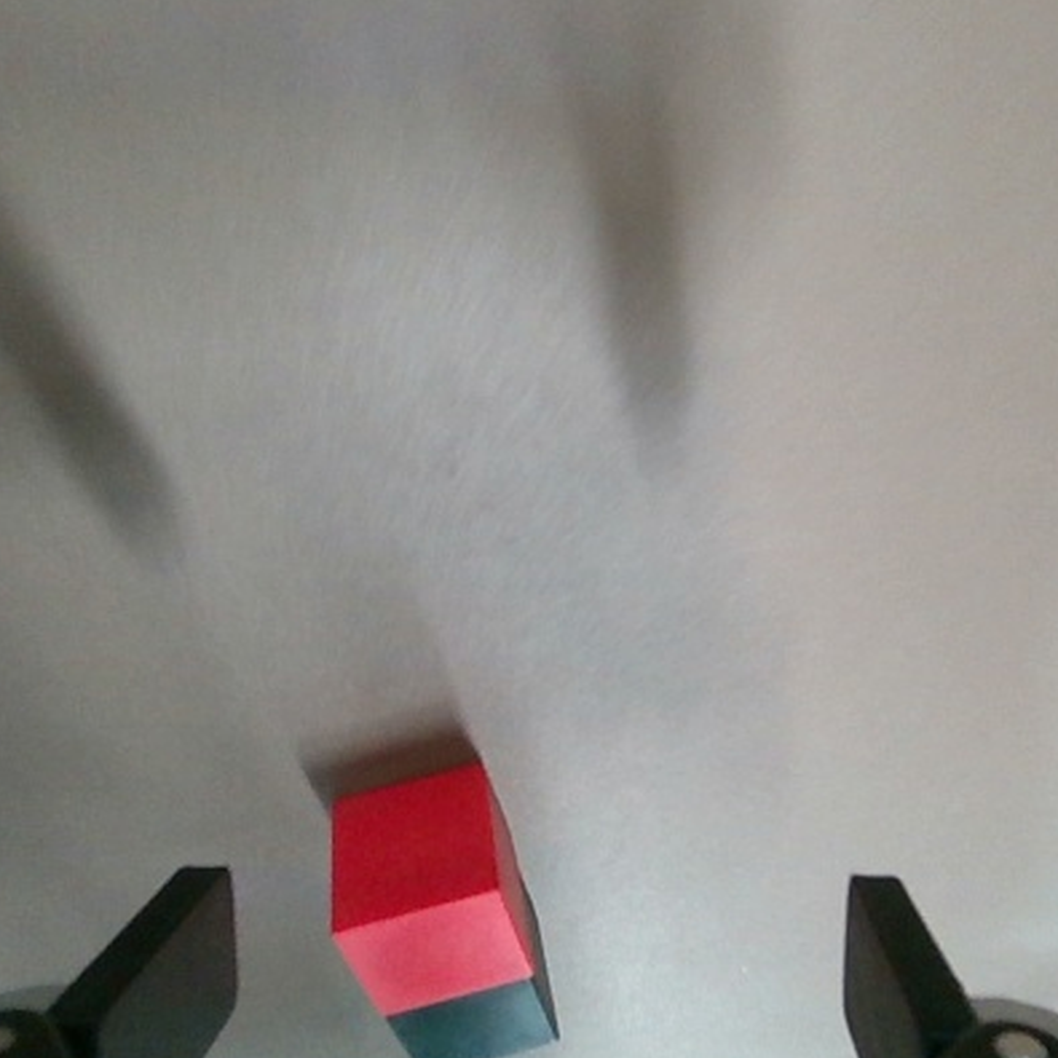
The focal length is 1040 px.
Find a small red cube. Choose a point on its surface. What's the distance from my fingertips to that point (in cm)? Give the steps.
Where the fingertips would meet: pixel (543, 939), depth ≈ 16.4 cm
Small red cube: pixel (429, 909), depth ≈ 19.8 cm
Forward = object depth - fingertip depth = 19.8 - 16.4 = 3.4 cm
Right of the fingertips ≈ -2.4 cm
Down from the fingertips ≈ 0.7 cm
Straight-line distance = √(forward² + right² + down²) = √(3.4² + (-2.4)² + 0.7²) = 4.2 cm
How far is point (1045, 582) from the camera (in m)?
0.237
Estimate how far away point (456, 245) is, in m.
0.159
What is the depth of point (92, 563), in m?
0.180
